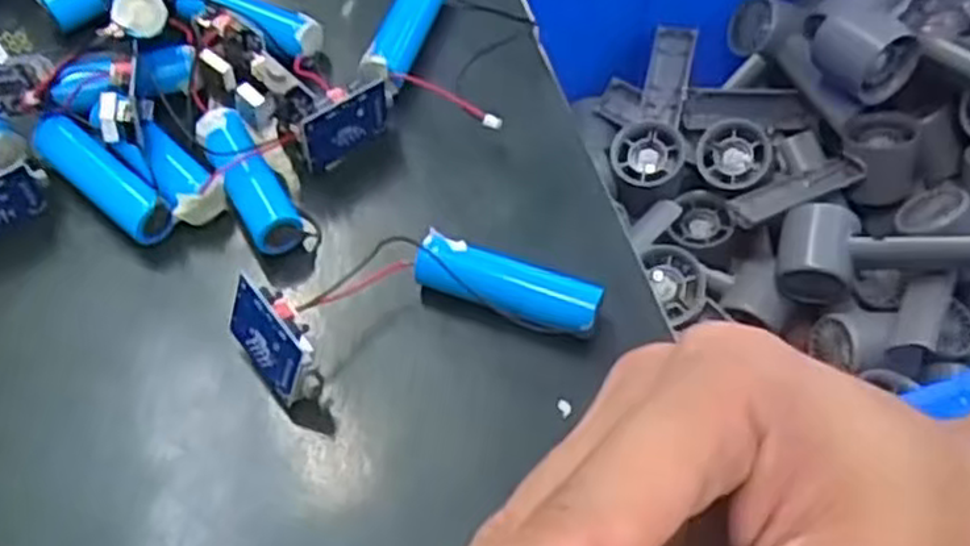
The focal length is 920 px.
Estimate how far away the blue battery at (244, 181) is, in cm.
26.8
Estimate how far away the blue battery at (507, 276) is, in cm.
24.8
